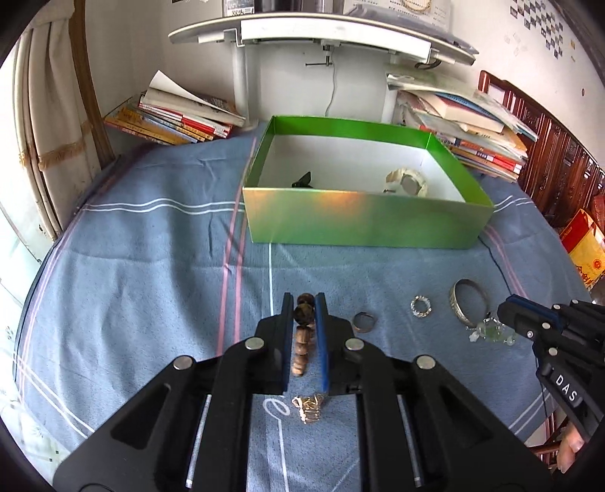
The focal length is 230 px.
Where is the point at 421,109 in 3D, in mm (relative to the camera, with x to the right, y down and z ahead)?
(226, -248, 347)

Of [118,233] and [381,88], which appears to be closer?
[118,233]

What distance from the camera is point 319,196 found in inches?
7.81

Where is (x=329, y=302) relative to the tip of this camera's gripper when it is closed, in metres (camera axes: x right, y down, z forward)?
(0.025, 0.021, 0.075)

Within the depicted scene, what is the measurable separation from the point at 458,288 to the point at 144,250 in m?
0.37

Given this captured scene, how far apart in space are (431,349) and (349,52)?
59.0 cm

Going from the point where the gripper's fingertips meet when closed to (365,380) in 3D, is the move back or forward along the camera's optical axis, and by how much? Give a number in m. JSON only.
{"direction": "back", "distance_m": 0.071}

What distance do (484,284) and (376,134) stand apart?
0.908 ft

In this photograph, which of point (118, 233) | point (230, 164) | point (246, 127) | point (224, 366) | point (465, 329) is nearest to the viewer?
point (224, 366)

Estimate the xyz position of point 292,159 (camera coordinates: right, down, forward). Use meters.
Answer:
(-0.015, -0.132, 0.364)

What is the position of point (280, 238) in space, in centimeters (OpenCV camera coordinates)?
(-2.3, -0.1, 24.2)

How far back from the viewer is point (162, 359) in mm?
157

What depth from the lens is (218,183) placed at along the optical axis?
32.2 cm

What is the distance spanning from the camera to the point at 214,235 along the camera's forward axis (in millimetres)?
255

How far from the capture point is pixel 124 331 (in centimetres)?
16.7

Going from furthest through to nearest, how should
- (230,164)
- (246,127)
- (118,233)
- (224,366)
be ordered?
1. (246,127)
2. (230,164)
3. (118,233)
4. (224,366)

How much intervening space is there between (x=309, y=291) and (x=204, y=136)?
378mm

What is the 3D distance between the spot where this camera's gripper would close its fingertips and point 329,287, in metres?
0.09

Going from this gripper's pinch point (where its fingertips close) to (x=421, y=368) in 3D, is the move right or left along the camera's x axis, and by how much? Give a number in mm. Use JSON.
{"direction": "right", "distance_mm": 39}

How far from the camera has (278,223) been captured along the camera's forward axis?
224 mm

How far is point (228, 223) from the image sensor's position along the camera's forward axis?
267 mm

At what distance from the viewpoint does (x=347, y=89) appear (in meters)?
0.49

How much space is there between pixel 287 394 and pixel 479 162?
0.54 metres

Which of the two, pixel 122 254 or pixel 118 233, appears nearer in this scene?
pixel 122 254

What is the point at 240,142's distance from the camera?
40.1 cm

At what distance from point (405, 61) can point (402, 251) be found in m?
0.45

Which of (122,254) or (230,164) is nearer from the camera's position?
(122,254)
